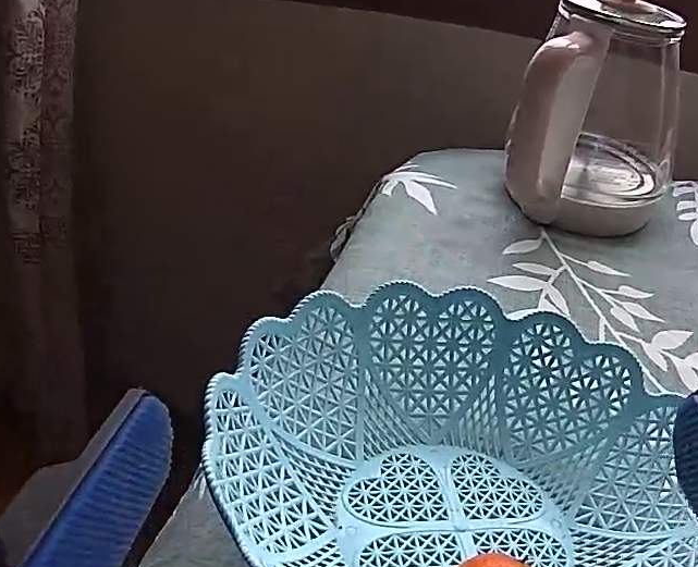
Question: From the camera, how far is the spot at (687, 236)? In inches, please. No need to be exact. Return JSON.
Answer: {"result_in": 21}

Question: Determine whether the spot at (159, 357) is positioned farther from the camera than the spot at (565, 192). Return JSON.
Answer: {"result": true}

Question: I'm trying to tell which is farther from the camera, the spot at (460, 68) or the spot at (49, 267). Return JSON.
Answer: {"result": "spot at (49, 267)"}

Question: depth of the spot at (51, 242)
In inches, please. No need to be exact. Return JSON.
Answer: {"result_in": 37}

Question: Any idea how far the spot at (565, 192) is from the spot at (460, 68)? In inches, please. No need to be exact. Return JSON.
Answer: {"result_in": 12}

Question: So how far away from us is the spot at (288, 487) in this picture? In inches, please. No need to be exact. Return JSON.
Answer: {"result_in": 10}

